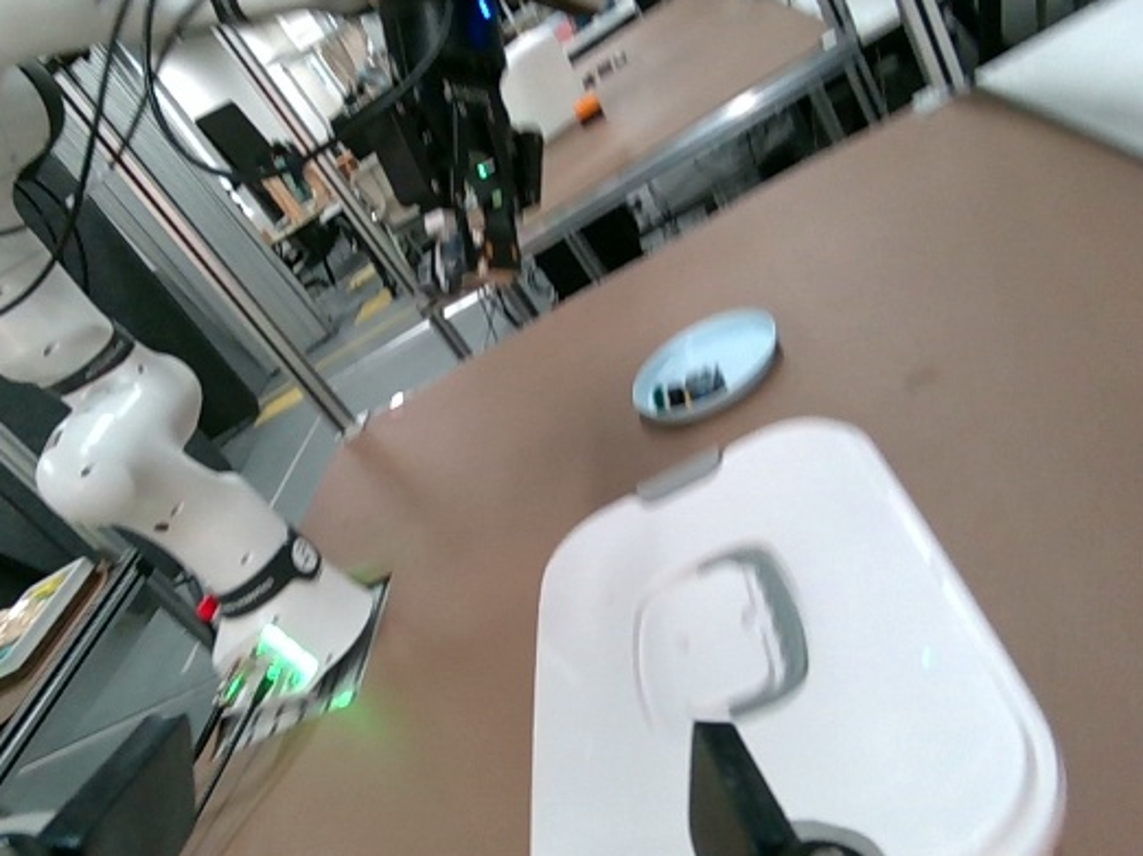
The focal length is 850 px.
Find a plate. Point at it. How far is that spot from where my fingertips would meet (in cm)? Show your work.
Where the fingertips would meet: pixel (451, 738), depth ≈ 16.4 cm
Plate: pixel (717, 360), depth ≈ 99.5 cm
Forward = object depth − fingertip depth = 99.5 − 16.4 = 83.1 cm
Right of the fingertips ≈ 25.7 cm
Down from the fingertips ≈ -14.2 cm
Straight-line distance = √(forward² + right² + down²) = √(83.1² + 25.7² + (-14.2)²) = 88.1 cm
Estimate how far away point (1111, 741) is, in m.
0.454
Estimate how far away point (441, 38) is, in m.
0.511
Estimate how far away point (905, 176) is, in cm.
111.5
